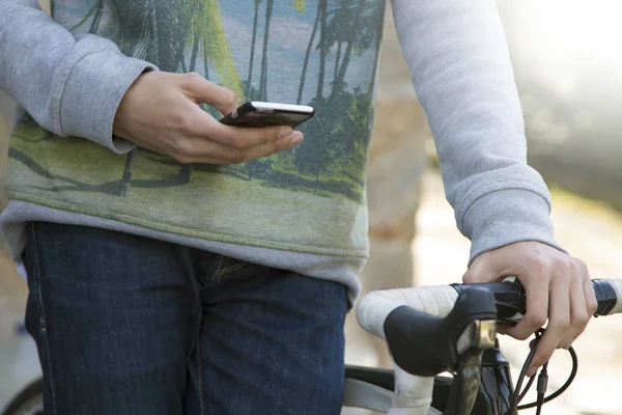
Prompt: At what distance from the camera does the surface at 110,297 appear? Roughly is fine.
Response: 1.4 m

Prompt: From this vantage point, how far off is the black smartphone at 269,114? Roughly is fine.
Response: 1.3 m

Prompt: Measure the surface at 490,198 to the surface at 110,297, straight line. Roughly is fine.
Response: 0.4 m

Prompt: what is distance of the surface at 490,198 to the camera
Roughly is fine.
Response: 1.4 m

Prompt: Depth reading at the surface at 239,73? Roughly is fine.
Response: 1.5 m

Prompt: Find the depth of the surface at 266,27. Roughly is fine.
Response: 1.5 m

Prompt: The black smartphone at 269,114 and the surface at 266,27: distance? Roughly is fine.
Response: 0.2 m

